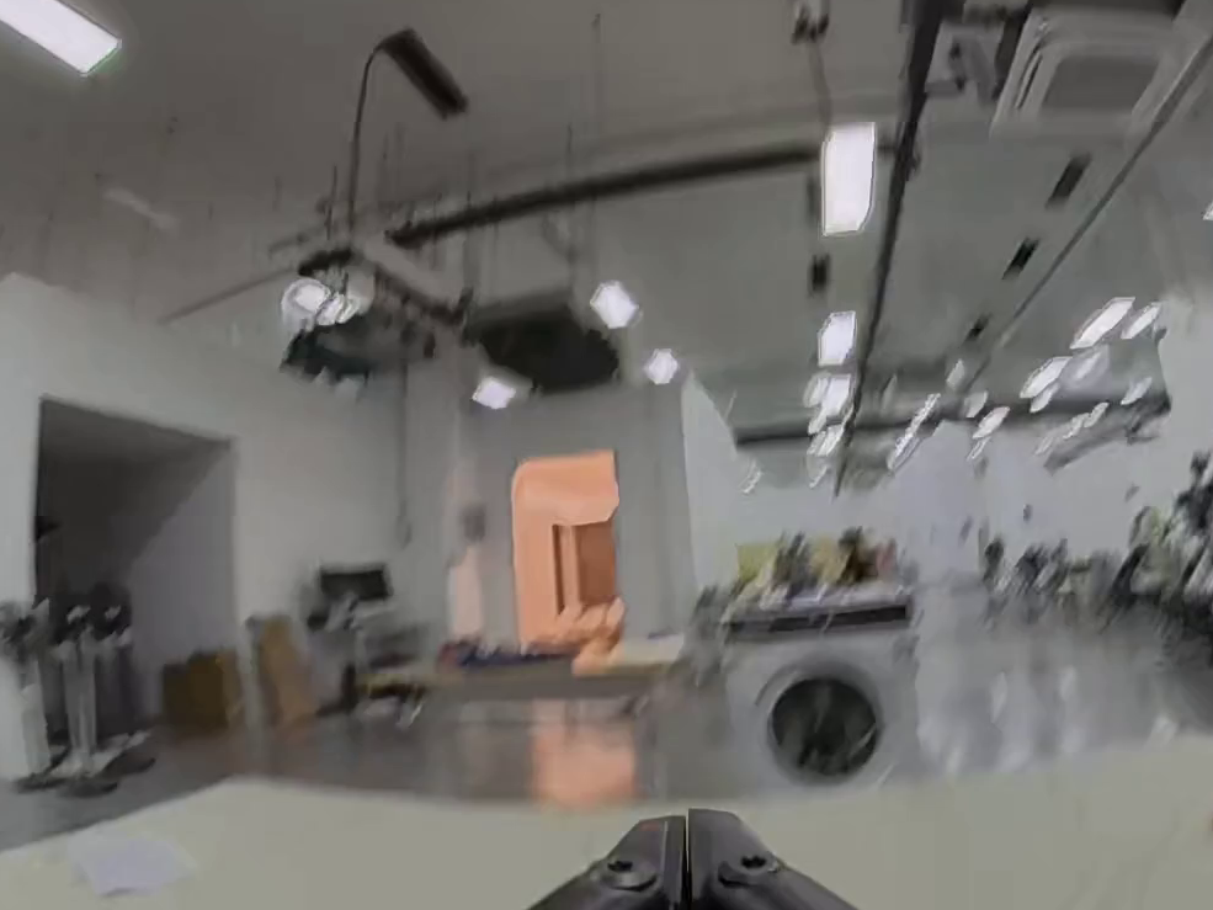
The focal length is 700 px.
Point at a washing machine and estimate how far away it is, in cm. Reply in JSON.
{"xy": [817, 670], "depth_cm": 208.6}
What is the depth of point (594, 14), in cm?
460.2
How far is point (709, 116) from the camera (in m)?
6.048
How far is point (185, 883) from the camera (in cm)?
70.5
